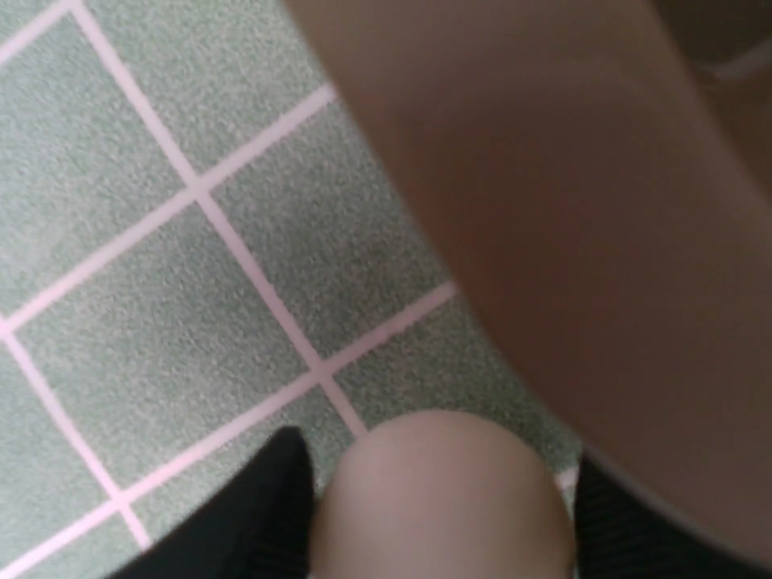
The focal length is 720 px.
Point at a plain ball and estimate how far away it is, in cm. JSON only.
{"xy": [441, 507], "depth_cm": 9.9}
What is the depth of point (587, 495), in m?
0.109
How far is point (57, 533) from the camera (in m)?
0.137
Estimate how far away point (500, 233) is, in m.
0.112
